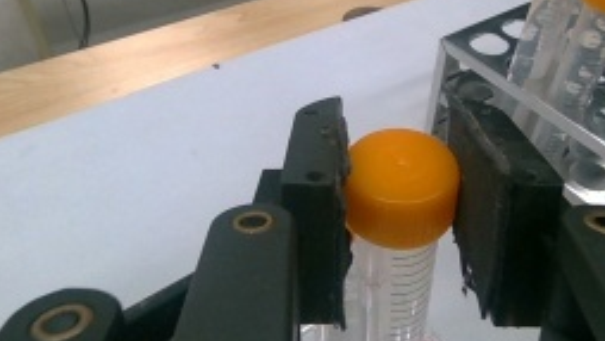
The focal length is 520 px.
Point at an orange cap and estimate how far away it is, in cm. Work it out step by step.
Location: (401, 189)
Endpoints: (393, 246), (409, 132)
Span in the image = sqrt((409 - 393)^2 + (246 - 132)^2) = 115 px
Physical span: about 2.1 cm
Distance = focal length * physical span / span in the image = 520 * 2.1 / 115 = 9.5 cm
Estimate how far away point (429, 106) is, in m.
0.280
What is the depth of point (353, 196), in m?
0.093
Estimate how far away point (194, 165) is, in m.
0.284
